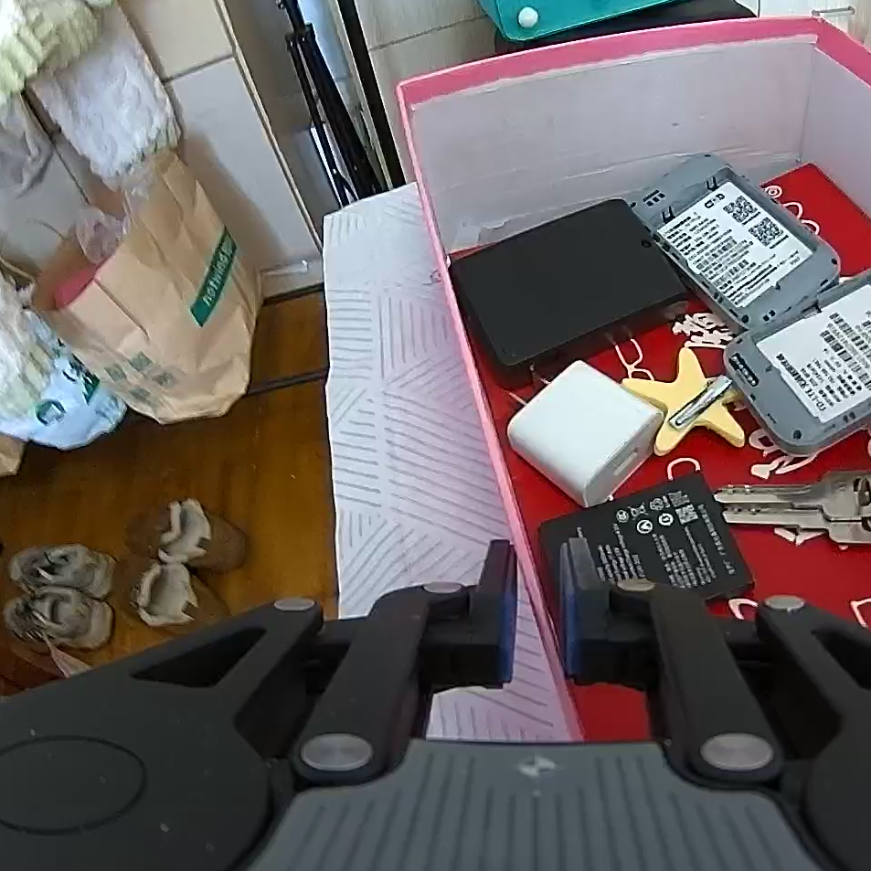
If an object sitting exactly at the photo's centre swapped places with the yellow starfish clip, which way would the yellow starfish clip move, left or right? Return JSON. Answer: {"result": "left"}
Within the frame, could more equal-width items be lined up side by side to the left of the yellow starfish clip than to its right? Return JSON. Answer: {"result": "yes"}
